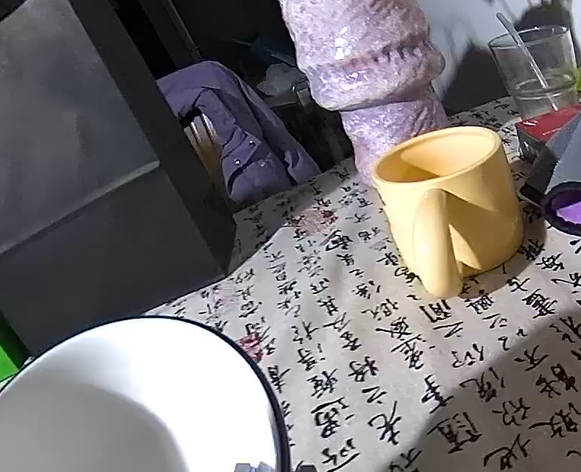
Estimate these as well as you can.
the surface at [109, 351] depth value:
0.17 meters
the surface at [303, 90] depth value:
2.06 meters
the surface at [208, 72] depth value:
1.23 meters
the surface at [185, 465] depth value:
0.17 meters
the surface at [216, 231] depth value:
0.58 meters
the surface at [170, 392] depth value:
0.17 meters
